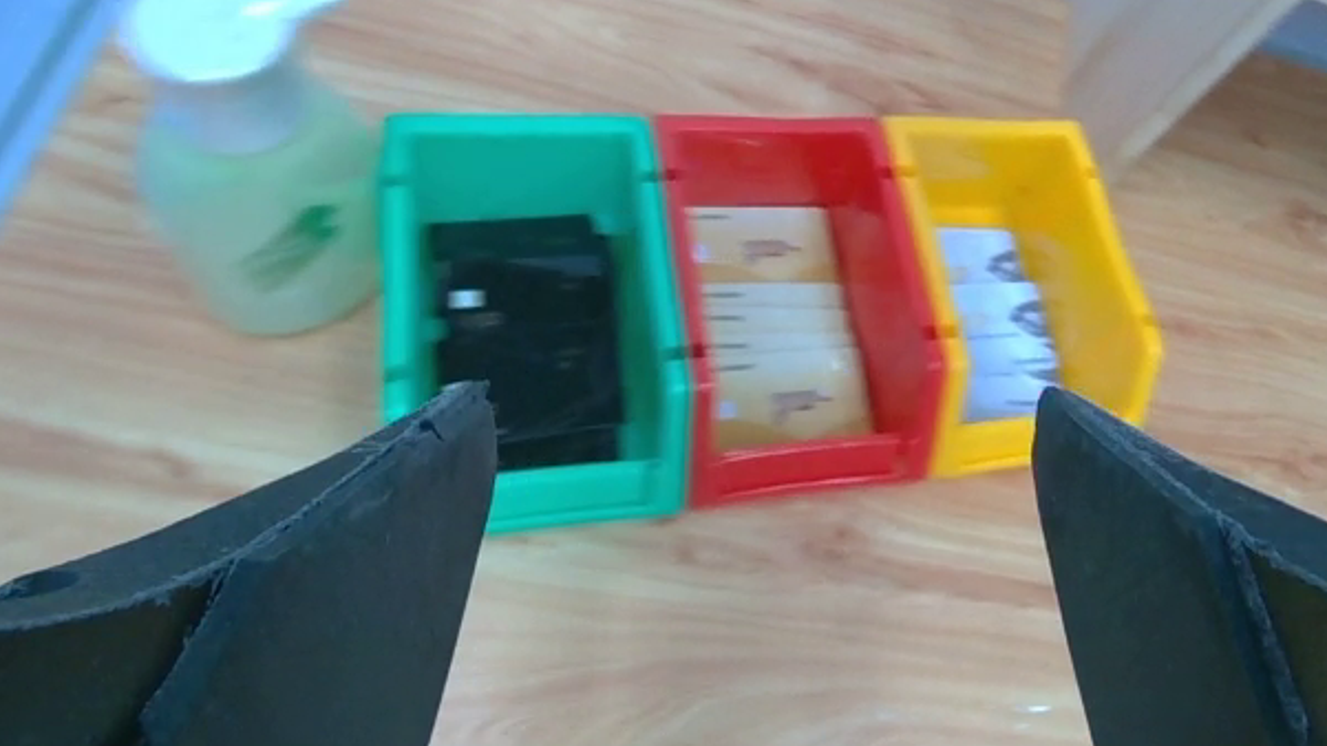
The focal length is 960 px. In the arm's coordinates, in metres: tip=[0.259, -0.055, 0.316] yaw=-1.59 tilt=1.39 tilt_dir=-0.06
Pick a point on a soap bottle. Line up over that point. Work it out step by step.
Soap bottle: at (250, 153)
Spot straight below the gripper: (593, 664)
Error right in the image: about -0.146 m
Error up in the image: about 0.145 m
Image right, in the arm's axes = (cos(yaw), sin(yaw)) = (cos(-1.59), sin(-1.59)) = (-0.019, -1.000)
Image up, in the arm's axes = (-sin(yaw), cos(yaw)) = (1.000, -0.019)
Move = error right * image right + error up * image up = -0.146 * (-0.019, -1.000) + 0.145 * (1.000, -0.019) = (0.148, 0.143) m
New position = tip + move = (0.259, -0.055) + (0.148, 0.143) = (0.407, 0.088) m
Length of the move = sqrt(0.148^2 + 0.143^2) = 0.206 m
Lined up to begin with (within 0.02 m)? 0.206 >= 0.02, so no
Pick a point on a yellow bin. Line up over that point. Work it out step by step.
Yellow bin: at (1111, 307)
Spot straight below the gripper: (593, 664)
Error right in the image: about 0.246 m
Error up in the image: about 0.177 m
Image right, in the arm's axes = (cos(yaw), sin(yaw)) = (cos(-1.59), sin(-1.59)) = (-0.019, -1.000)
Image up, in the arm's axes = (-sin(yaw), cos(yaw)) = (1.000, -0.019)
Move = error right * image right + error up * image up = 0.246 * (-0.019, -1.000) + 0.177 * (1.000, -0.019) = (0.172, -0.249) m
New position = tip + move = (0.259, -0.055) + (0.172, -0.249) = (0.431, -0.304) m
Length of the move = sqrt(0.172^2 + (-0.249)^2) = 0.303 m
Lined up to begin with (within 0.02 m)? 0.303 >= 0.02, so no
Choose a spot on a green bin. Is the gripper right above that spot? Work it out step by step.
Green bin: at (515, 142)
Spot straight below the gripper: (593, 664)
Error right in the image: about -0.062 m
Error up in the image: about 0.213 m
Image right, in the arm's axes = (cos(yaw), sin(yaw)) = (cos(-1.59), sin(-1.59)) = (-0.019, -1.000)
Image up, in the arm's axes = (-sin(yaw), cos(yaw)) = (1.000, -0.019)
Move = error right * image right + error up * image up = -0.062 * (-0.019, -1.000) + 0.213 * (1.000, -0.019) = (0.214, 0.058) m
New position = tip + move = (0.259, -0.055) + (0.214, 0.058) = (0.473, 0.003) m
Length of the move = sqrt(0.214^2 + 0.058^2) = 0.222 m
Lined up (within 0.02 m)? 0.222 >= 0.02, so no
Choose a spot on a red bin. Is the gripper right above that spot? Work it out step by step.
Red bin: at (769, 148)
Spot straight below the gripper: (593, 664)
Error right in the image: about 0.059 m
Error up in the image: about 0.240 m
Image right, in the arm's axes = (cos(yaw), sin(yaw)) = (cos(-1.59), sin(-1.59)) = (-0.019, -1.000)
Image up, in the arm's axes = (-sin(yaw), cos(yaw)) = (1.000, -0.019)
Move = error right * image right + error up * image up = 0.059 * (-0.019, -1.000) + 0.240 * (1.000, -0.019) = (0.239, -0.064) m
New position = tip + move = (0.259, -0.055) + (0.239, -0.064) = (0.498, -0.119) m
Length of the move = sqrt(0.239^2 + (-0.064)^2) = 0.247 m
Lined up (within 0.02 m)? 0.247 >= 0.02, so no
